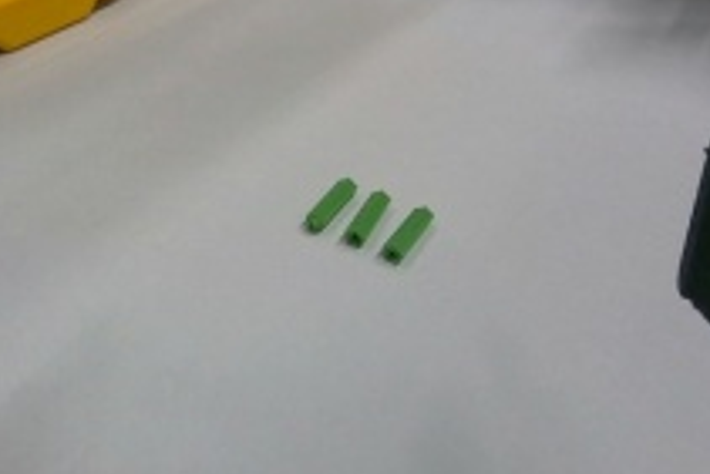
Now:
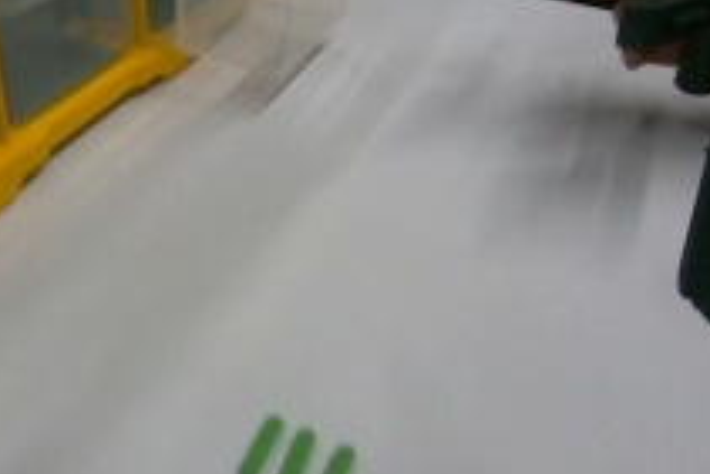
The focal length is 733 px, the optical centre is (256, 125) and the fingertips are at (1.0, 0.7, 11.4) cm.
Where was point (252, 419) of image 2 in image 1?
[318, 187]
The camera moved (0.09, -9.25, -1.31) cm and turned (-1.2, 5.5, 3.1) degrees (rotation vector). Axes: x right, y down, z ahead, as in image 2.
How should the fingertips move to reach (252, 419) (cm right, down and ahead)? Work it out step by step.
In image 1: (318, 187)
Lens distortion: small
With the camera's turn undone = (318, 187) rotated by (1.2, -5.5, -3.1) degrees = (250, 170)
Shift in y = 170 - 419 = -249 px
Pixels from centre = 170 - 125 = 45 px
Depth = (focal length * move down - pixels from centre * move ahead) / shift = (733 * (-9.25) - 45 * (-1.31)) / (-249) = (-6780.25 - (-58.95)) / (-249) = -6721.3 / (-249) = 27.0 cm
Right of the camera = (x - centre x) * depth / focal length = (252 - 256) * 27.0 / 733 = -0.1 cm
Down from the camera = (y - centre y) * depth / focal length = (419 - 125) * 27.0 / 733 = 10.8 cm
From the fingertips = (right, down, depth) - fingertips = (-0.1, 10.8, 27.0) - (1.0, 0.7, 11.4) = (-1.1, 10.1, 15.6) cm
Between the fingers? no
